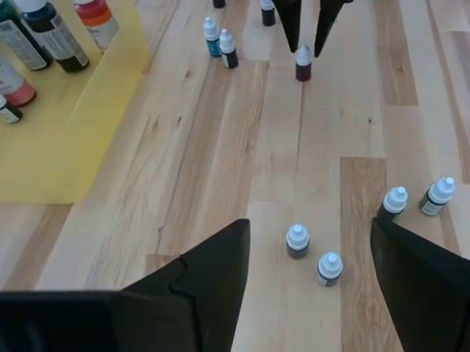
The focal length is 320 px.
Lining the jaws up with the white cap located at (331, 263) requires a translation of 0.024 meters right and 0.081 meters down.
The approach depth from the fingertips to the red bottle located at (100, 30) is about 0.318 meters.
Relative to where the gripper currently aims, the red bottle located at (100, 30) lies 0.232 meters left and 0.094 meters up.
